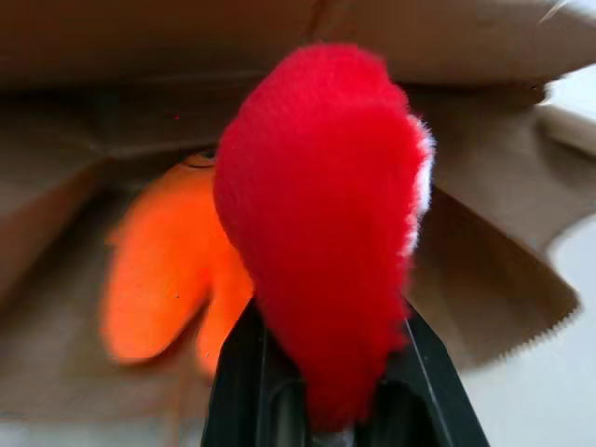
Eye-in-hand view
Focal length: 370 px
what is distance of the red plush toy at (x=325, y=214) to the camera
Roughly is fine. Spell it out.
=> five centimetres
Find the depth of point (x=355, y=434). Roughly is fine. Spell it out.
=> six centimetres
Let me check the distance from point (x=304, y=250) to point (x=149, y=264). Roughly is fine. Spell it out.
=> nine centimetres
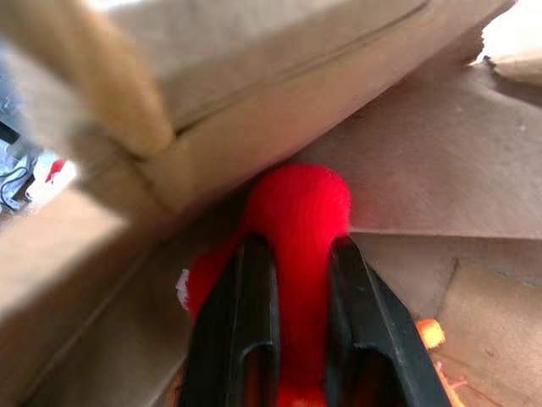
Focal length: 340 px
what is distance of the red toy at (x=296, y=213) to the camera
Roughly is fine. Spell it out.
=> eight centimetres
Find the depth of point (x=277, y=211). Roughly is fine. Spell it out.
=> eight centimetres
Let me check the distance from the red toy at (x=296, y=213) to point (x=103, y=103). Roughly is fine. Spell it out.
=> five centimetres
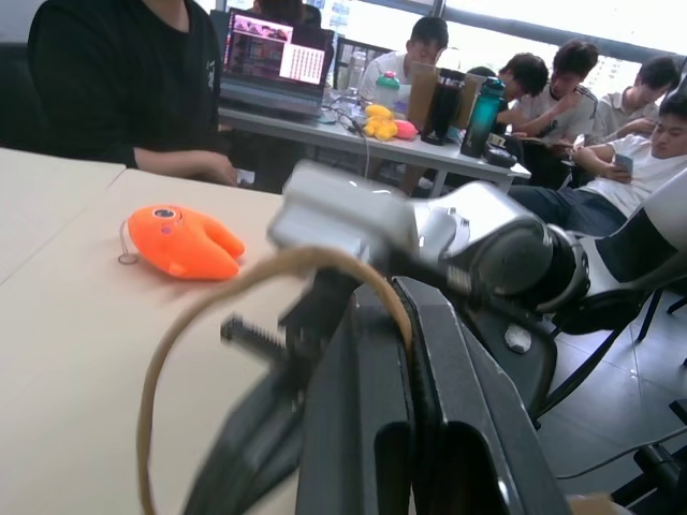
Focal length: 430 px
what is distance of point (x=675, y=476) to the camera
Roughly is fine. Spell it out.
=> forty-eight centimetres
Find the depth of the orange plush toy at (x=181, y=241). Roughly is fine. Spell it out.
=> forty-four centimetres
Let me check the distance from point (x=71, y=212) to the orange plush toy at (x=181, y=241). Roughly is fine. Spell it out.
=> twenty centimetres
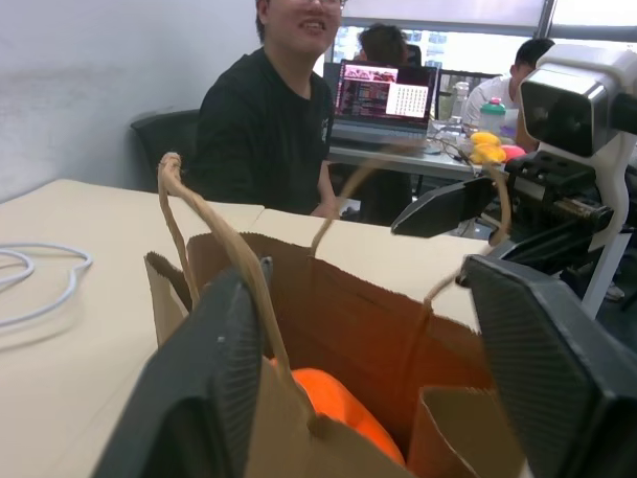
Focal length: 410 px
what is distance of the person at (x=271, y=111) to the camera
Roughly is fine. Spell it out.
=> ninety-one centimetres
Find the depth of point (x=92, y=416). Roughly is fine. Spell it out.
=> thirty-five centimetres
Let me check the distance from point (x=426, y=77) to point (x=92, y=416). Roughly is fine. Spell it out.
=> one hundred twenty-two centimetres
